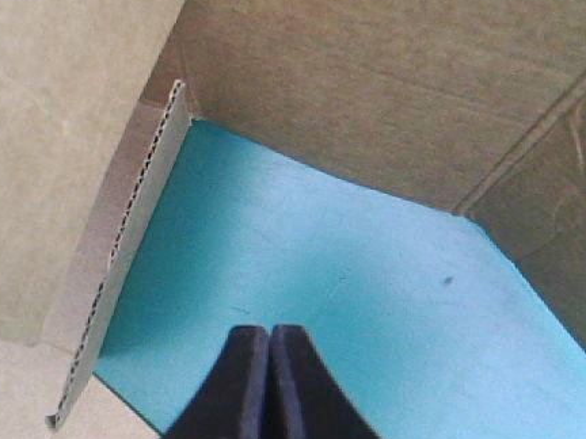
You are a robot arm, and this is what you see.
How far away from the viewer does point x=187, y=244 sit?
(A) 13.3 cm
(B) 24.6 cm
B

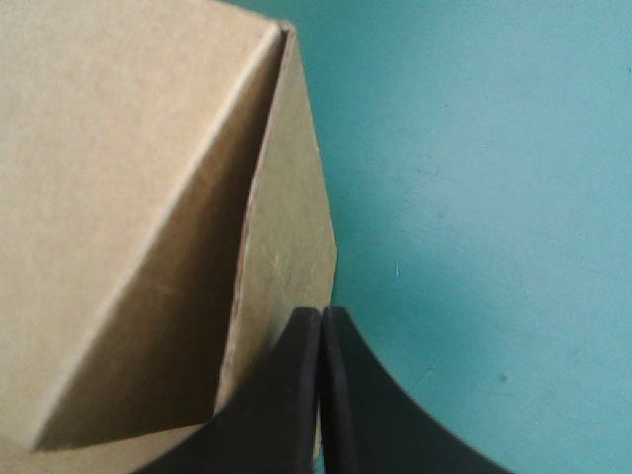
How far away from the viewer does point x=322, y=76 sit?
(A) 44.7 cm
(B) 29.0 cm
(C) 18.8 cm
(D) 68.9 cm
B

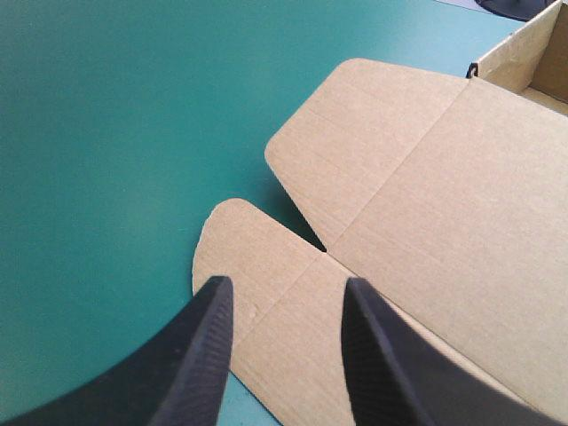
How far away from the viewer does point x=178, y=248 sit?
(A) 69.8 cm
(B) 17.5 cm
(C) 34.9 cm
C

